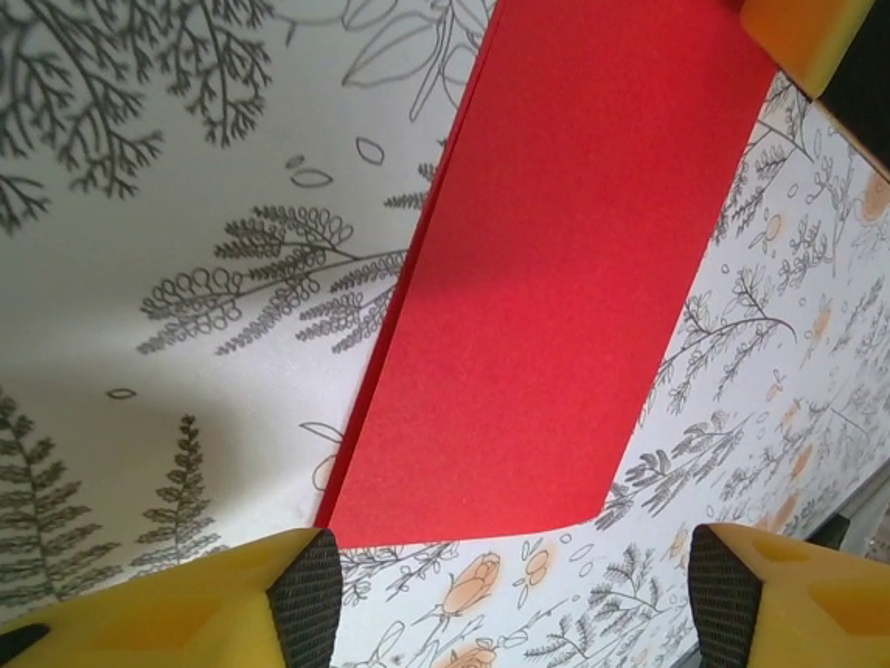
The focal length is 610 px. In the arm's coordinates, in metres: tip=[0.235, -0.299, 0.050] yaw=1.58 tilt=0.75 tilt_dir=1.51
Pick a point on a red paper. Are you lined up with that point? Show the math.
Red paper: at (618, 81)
Going straight down, the gripper lands at: (383, 443)
Offset right in the picture ~ 0.063 m
Offset up in the picture ~ 0.059 m
Picture right, in the arm's axes = (cos(yaw), sin(yaw)) = (cos(1.58), sin(1.58)) = (-0.009, 1.000)
Picture up, in the arm's axes = (-sin(yaw), cos(yaw)) = (-1.000, -0.009)
Move = offset right * picture right + offset up * picture up = 0.063 * (-0.009, 1.000) + 0.059 * (-1.000, -0.009) = (-0.060, 0.062) m
New position = tip + move = (0.235, -0.299) + (-0.060, 0.062) = (0.175, -0.237) m
Length of the move = sqrt((-0.060)**2 + 0.062**2) = 0.086 m
Lined up (within 0.02 m)? 0.086 >= 0.02, so no
